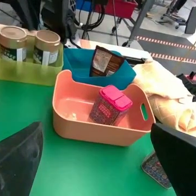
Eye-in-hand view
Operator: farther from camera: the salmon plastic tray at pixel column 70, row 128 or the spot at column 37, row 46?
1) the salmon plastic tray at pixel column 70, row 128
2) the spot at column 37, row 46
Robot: 2
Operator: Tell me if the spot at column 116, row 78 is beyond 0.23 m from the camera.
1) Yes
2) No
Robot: 1
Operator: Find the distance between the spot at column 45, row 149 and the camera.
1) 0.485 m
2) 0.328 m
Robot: 2
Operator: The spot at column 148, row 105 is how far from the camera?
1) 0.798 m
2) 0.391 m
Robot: 2
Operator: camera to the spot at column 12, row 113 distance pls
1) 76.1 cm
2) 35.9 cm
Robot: 2
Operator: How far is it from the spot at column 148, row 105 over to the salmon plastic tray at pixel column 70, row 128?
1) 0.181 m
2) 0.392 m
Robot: 1
